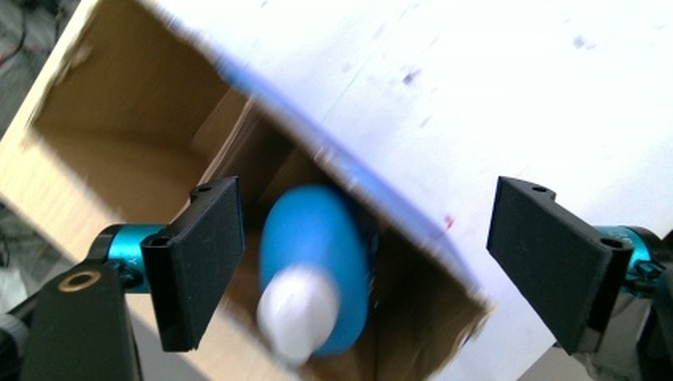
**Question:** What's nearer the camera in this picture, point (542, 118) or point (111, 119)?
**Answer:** Point (111, 119)

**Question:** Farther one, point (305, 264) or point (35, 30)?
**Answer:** Point (35, 30)

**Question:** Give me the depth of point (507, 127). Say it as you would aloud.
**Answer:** Thirty centimetres

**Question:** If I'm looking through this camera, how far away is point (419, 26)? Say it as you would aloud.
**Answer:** Thirty-one centimetres

